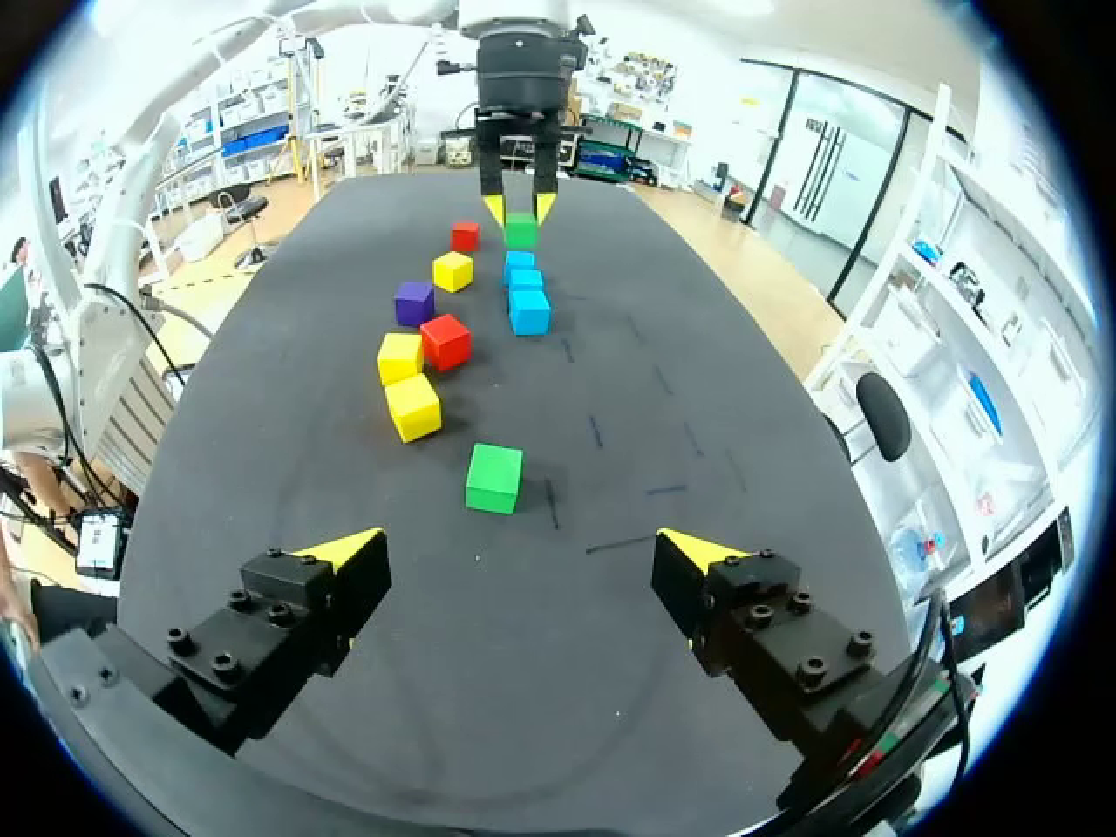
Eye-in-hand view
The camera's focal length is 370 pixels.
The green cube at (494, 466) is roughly 0.030 m across.
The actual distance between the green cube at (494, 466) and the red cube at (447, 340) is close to 0.116 m.
